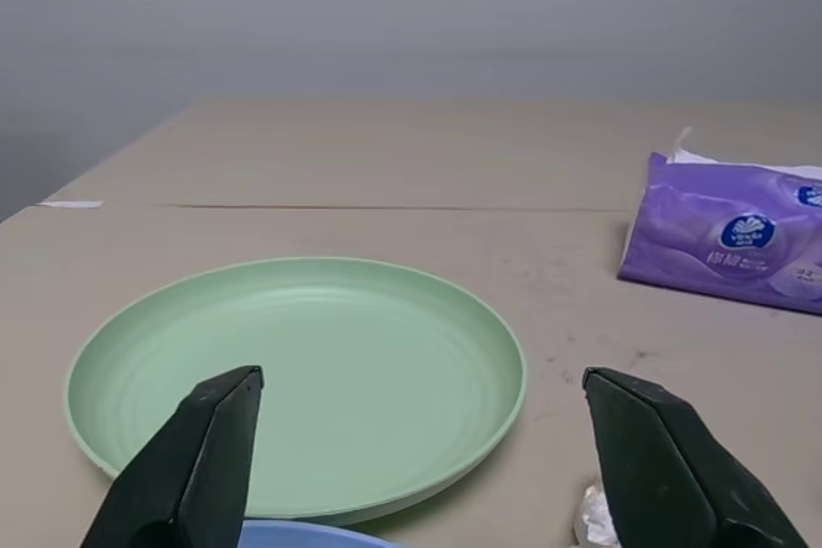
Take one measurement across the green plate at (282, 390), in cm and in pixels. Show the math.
Actual size ≈ 17.8 cm
Edge pixels: (66, 390), (524, 390)
Size in pixels = 524 − 66 = 458 px
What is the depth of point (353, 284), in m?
0.32
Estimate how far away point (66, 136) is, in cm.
134.1
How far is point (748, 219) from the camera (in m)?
0.32
